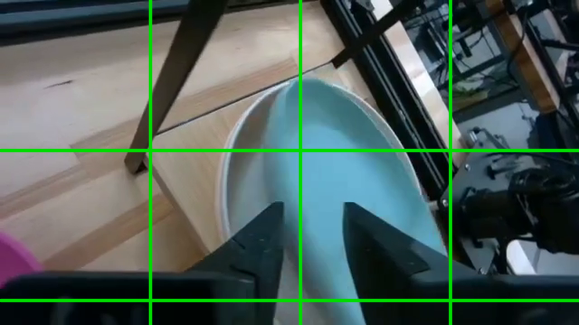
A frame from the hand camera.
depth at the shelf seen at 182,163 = 0.174 m
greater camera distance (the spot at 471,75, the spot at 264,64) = the spot at 471,75
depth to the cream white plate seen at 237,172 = 0.183 m
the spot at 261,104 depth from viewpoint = 0.198 m
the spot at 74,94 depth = 0.192 m
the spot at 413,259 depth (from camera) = 0.064 m
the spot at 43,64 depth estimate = 0.187 m
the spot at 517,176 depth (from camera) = 0.372 m
